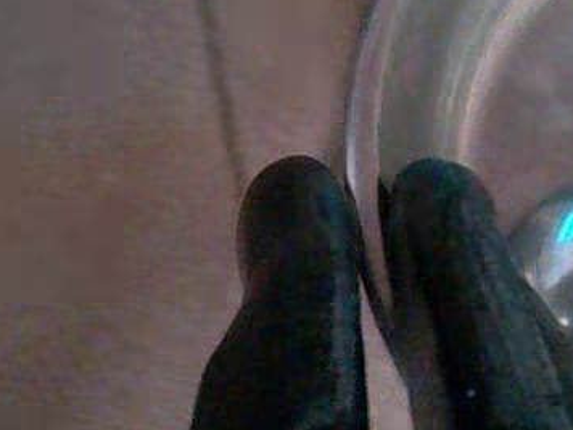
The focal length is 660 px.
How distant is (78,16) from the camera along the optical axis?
0.141 meters

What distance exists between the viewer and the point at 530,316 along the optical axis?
66 millimetres

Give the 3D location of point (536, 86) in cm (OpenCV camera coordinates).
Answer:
(5.3, -2.7, 13.2)

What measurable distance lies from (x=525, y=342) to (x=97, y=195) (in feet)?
0.298

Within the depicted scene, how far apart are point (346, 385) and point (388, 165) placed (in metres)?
0.057

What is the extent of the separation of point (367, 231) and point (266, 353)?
0.045 meters

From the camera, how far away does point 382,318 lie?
3.89 inches

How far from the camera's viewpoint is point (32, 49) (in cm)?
13.7

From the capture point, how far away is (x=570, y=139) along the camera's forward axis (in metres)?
0.130

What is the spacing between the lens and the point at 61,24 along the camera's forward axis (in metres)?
0.140

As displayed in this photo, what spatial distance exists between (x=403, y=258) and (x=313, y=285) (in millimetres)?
19

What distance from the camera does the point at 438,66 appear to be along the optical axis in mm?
125

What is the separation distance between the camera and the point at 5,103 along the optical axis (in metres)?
0.133

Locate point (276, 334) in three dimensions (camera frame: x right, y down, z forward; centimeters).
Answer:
(-0.1, 1.1, 6.4)

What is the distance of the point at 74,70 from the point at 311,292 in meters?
0.092

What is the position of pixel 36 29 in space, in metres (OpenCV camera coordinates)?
(-0.053, -0.039, 0.139)

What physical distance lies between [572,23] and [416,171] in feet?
0.228

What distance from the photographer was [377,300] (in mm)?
99

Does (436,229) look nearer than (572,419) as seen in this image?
No
